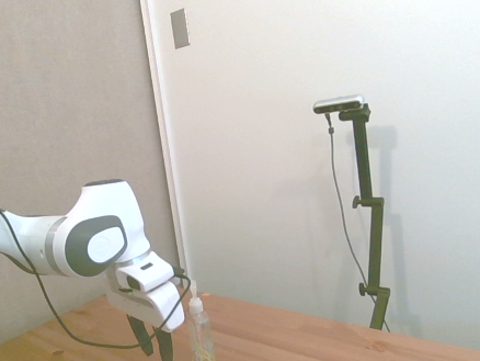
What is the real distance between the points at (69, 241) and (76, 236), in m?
0.012
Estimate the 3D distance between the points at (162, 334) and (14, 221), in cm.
30.5
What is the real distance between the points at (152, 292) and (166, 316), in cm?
4.4
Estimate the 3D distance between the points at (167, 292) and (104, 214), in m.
0.159
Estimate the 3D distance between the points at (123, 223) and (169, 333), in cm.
21.8
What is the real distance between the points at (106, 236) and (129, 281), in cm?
9.8
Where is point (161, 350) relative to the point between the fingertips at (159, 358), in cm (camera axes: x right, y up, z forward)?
0.8, 2.7, -4.7
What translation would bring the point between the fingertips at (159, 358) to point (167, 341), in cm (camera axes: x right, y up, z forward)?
1.9, 4.4, -5.3
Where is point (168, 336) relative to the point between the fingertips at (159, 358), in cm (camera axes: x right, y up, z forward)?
2.1, 5.4, -5.4
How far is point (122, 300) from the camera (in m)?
0.799
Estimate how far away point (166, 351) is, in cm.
77.1
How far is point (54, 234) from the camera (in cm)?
63.3
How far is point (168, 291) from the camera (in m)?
0.702
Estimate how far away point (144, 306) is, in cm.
74.0
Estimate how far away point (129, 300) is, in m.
0.773
